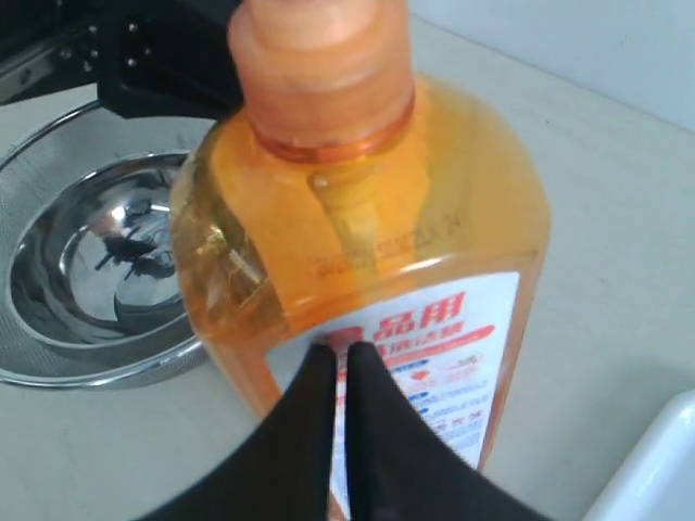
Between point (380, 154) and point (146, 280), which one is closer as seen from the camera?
point (380, 154)

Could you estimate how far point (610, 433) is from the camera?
0.882 feet

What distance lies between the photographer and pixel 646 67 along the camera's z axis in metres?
0.376

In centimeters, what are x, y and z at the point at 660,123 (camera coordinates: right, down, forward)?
(23.1, -8.4, 39.6)

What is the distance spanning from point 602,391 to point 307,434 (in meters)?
0.252

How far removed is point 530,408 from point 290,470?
0.799 ft

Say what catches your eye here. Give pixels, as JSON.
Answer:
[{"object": "bottle", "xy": [358, 228]}]

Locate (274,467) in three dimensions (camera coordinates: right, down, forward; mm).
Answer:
(-9, 30, 70)

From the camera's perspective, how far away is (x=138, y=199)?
0.353 metres

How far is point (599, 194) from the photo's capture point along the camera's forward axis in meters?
0.364

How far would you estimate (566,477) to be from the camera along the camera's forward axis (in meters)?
0.259

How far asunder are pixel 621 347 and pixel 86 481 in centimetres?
29.6

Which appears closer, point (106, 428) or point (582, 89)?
point (106, 428)

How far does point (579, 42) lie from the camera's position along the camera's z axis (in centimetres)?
40.3

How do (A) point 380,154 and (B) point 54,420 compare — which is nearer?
(A) point 380,154

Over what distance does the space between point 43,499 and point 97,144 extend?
221 mm

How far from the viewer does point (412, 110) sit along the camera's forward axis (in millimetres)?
111

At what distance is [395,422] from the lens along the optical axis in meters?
0.083
